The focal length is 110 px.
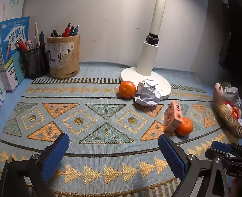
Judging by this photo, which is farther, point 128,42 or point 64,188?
point 128,42

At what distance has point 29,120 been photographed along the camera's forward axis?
14.9 cm

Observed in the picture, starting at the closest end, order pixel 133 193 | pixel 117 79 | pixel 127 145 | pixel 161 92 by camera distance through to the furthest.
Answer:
pixel 133 193
pixel 127 145
pixel 161 92
pixel 117 79

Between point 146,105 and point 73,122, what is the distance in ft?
0.491

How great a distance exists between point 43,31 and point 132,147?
412mm

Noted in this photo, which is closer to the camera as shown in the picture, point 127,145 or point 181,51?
point 127,145

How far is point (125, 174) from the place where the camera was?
4.79 inches

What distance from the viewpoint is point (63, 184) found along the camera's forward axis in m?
0.091

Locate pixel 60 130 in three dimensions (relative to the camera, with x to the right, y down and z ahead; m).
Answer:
(-0.101, 0.054, 0.155)

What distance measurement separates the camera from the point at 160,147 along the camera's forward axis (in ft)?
0.330

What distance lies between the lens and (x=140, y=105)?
0.240 metres

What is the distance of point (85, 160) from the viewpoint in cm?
12.8

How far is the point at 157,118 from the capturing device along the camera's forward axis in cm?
21.9

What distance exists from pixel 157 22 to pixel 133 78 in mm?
180

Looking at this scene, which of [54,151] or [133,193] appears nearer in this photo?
[54,151]

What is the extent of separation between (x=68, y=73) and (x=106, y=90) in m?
0.121

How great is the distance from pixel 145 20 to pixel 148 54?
0.133 m

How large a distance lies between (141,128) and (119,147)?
2.28 inches

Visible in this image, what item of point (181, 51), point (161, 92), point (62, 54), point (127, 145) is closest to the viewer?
point (127, 145)

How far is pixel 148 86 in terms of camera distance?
219 mm

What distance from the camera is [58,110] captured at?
0.606 feet

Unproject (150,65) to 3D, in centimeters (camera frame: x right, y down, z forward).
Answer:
(9.2, -10.2, 30.7)

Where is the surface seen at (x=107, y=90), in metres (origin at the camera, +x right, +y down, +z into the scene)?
(-0.033, -0.020, 0.262)
